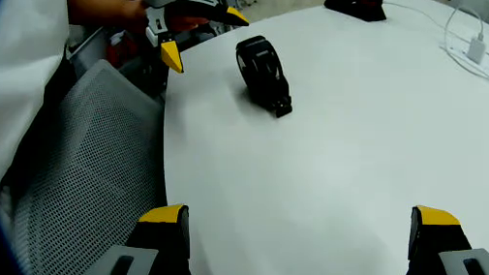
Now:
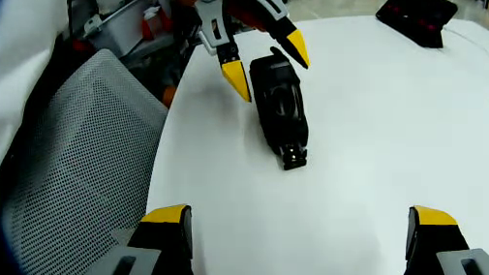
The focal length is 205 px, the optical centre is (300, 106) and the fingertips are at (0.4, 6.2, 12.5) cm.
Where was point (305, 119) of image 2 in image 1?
[284, 78]
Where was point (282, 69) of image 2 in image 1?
[263, 43]
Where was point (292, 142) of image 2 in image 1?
[278, 99]
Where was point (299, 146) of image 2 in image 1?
[284, 98]
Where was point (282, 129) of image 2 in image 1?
[269, 90]
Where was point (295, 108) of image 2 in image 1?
[277, 69]
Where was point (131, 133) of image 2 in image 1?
[134, 128]
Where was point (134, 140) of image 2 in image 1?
[138, 134]
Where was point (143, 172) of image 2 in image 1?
[150, 161]
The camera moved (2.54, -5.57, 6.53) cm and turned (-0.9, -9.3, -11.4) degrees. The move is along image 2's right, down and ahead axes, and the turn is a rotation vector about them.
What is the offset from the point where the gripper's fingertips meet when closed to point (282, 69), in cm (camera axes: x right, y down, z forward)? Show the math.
In image 1: (263, 43)
Lens distortion: too large to triangulate
Depth ≈ 19.2 cm
Right of the camera = (x - centre x) * depth / focal length = (282 - 300) * 19.2 / 205 = -1.7 cm
Down from the camera = (y - centre y) * depth / focal length = (69 - 106) * 19.2 / 205 = -3.5 cm
From the fingertips = (right, down, depth) - fingertips = (-1.7, -3.5, 19.2) - (0.4, 6.2, 12.5) = (-2.1, -9.7, 6.7) cm
Between the fingers? no
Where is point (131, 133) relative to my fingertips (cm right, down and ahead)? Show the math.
In image 1: (134, 128)
Lens distortion: too large to triangulate
Depth ≈ 22.1 cm
Right of the camera ≈ -24.5 cm
Down from the camera ≈ 3.9 cm
From the fingertips = (right, down, depth) - fingertips = (-24.5, 3.9, 22.1) - (0.4, 6.2, 12.5) = (-24.9, -2.3, 9.6) cm
Between the fingers? no
